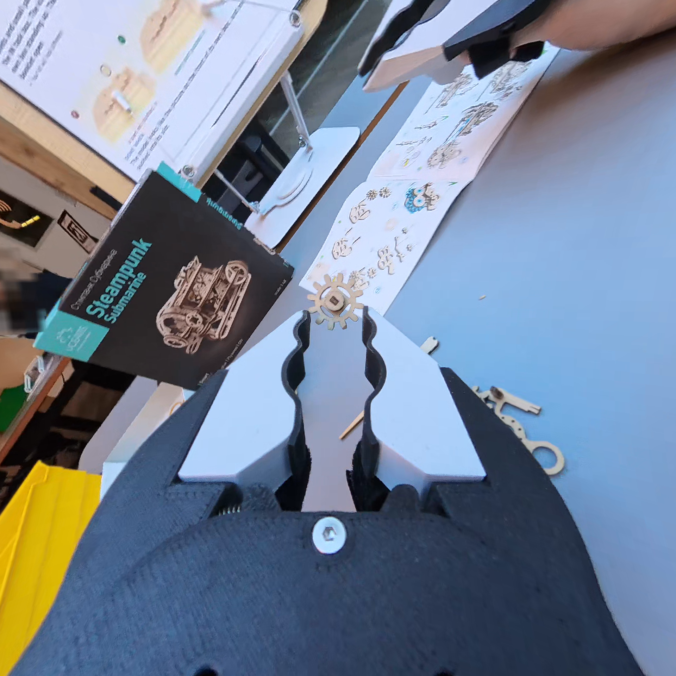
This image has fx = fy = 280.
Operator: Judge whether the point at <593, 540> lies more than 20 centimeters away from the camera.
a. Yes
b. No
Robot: b
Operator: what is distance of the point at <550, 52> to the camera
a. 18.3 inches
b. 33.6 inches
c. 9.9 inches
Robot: c
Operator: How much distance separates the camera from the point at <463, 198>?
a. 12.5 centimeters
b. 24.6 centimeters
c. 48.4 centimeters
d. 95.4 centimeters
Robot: b
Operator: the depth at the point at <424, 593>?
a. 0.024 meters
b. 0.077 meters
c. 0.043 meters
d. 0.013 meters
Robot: c
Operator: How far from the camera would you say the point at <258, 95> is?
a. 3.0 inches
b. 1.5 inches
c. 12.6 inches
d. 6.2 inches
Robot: c
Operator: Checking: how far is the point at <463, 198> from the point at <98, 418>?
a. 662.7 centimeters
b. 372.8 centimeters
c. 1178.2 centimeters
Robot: b
